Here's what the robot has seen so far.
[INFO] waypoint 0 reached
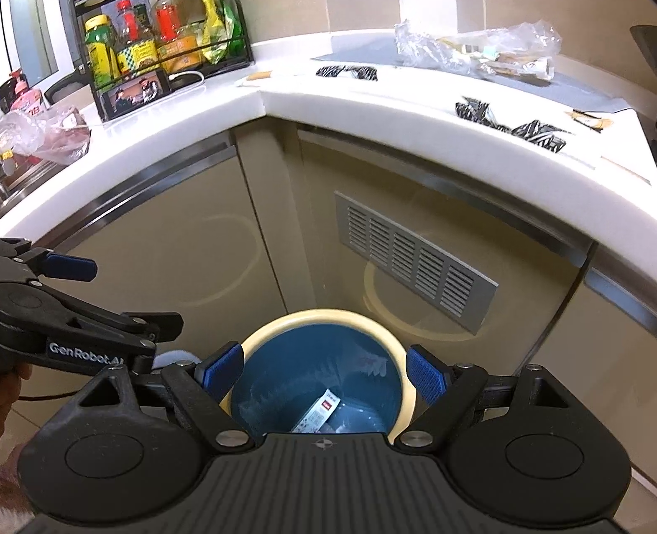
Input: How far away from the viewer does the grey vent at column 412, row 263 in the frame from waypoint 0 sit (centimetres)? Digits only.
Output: 34.6
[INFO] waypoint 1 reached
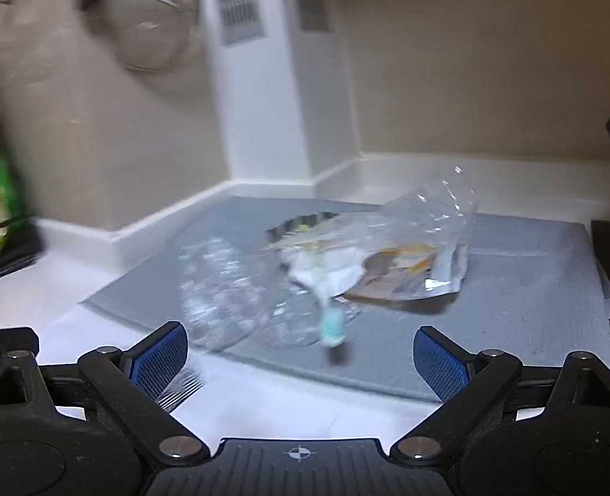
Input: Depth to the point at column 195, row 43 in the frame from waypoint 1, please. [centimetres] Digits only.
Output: 51.1
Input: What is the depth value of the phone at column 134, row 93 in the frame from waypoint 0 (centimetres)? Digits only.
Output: 52.2
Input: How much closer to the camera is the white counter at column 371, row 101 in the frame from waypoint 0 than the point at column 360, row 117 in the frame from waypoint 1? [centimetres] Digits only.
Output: 39.1
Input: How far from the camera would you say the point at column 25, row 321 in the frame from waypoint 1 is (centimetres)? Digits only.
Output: 41.2
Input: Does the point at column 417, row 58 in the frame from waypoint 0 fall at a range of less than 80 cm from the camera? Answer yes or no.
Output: Yes.
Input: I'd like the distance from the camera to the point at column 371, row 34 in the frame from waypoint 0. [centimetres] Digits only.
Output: 52.3
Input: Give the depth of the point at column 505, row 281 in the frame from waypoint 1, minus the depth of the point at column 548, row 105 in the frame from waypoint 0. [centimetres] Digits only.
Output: 10.7
